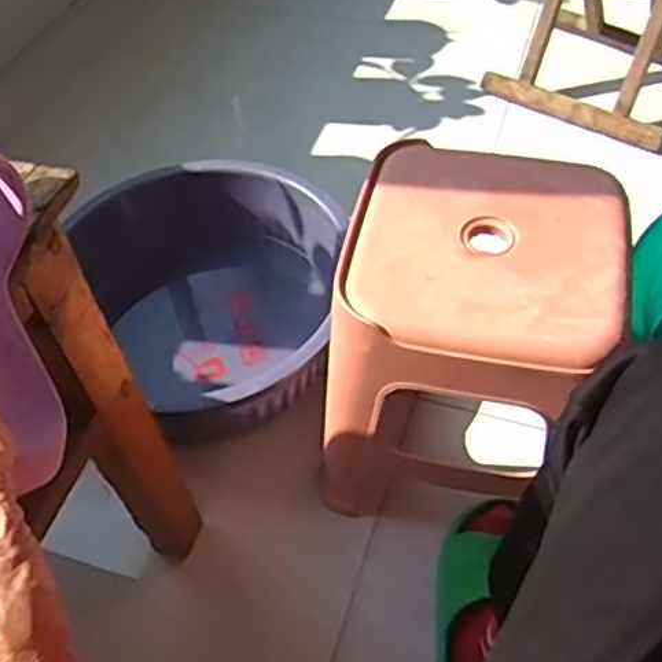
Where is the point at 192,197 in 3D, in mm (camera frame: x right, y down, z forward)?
(-182, -177, 1007)

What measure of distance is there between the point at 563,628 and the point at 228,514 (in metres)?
0.527

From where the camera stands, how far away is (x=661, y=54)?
51.24 inches

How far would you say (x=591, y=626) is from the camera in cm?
35.7

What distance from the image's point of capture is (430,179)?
0.730m

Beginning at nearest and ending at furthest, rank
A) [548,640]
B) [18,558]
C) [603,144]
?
[18,558], [548,640], [603,144]

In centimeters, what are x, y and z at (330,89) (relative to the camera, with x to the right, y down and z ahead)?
(-0.1, -45.6, 142.9)

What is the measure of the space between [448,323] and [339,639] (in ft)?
1.280

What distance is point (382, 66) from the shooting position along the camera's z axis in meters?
1.338

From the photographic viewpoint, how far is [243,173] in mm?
978

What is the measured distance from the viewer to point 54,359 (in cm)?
52.6

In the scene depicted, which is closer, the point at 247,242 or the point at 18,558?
the point at 18,558

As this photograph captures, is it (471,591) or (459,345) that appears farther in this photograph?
(471,591)

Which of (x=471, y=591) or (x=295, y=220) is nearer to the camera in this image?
(x=471, y=591)

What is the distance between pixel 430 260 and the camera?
656 millimetres

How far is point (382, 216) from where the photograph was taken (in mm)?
683

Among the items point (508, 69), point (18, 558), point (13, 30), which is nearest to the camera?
point (18, 558)

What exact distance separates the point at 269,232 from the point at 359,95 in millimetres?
448

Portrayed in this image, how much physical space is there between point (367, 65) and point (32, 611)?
1.234 metres

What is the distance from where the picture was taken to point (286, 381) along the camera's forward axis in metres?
0.834

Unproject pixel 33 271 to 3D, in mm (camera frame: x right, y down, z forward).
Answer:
(-187, -38, 483)

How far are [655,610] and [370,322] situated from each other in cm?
33.0

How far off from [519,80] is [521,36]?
0.190m
